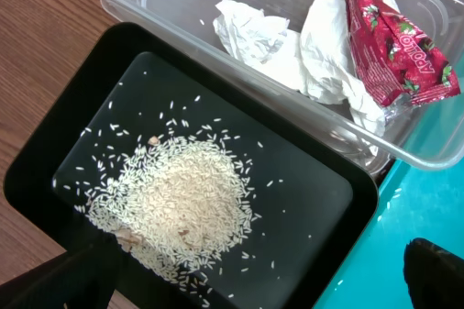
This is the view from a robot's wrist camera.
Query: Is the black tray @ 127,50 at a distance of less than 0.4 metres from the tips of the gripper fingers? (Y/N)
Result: Y
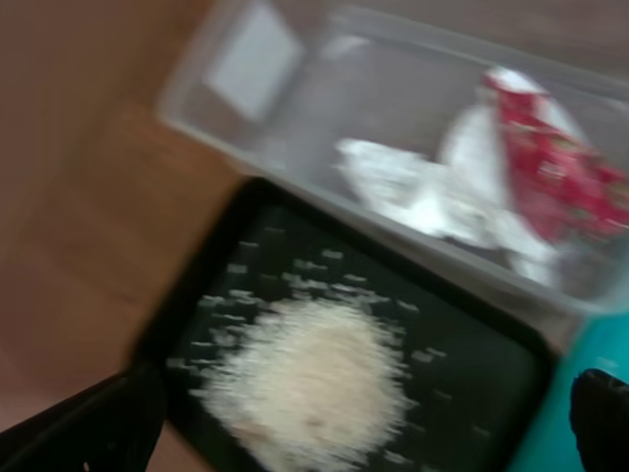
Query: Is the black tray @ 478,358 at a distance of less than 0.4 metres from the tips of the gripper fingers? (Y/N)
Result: Y
